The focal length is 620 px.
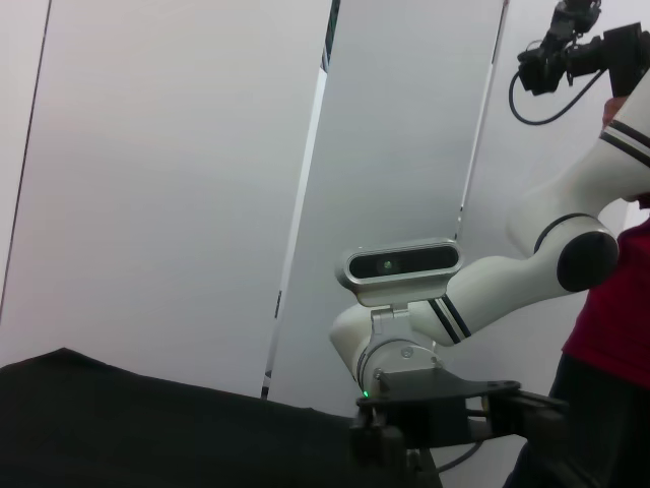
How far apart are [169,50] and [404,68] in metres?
0.33

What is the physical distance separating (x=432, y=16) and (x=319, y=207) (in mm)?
314

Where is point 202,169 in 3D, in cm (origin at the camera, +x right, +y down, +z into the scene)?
(-15.9, -10.7, 85.3)

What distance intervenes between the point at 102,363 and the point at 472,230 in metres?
0.57

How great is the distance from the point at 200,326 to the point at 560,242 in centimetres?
52.7

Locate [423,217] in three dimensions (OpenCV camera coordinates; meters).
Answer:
(0.155, -0.044, 0.915)

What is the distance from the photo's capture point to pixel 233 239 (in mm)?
872

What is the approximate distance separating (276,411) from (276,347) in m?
0.10

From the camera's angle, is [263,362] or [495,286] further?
[263,362]

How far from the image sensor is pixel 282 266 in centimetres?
88.9

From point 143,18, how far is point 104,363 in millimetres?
471

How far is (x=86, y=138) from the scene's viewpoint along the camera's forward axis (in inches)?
32.56

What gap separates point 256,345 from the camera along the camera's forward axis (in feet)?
2.94

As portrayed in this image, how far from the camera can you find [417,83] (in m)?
0.89

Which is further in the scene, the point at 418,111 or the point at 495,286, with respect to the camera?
the point at 418,111

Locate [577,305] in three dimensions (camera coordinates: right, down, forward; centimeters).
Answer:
(39.4, 8.9, 94.8)

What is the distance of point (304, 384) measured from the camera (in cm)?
91.7

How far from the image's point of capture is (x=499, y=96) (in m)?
0.92

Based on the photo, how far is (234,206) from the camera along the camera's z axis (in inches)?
34.10

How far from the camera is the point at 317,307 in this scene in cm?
90.6
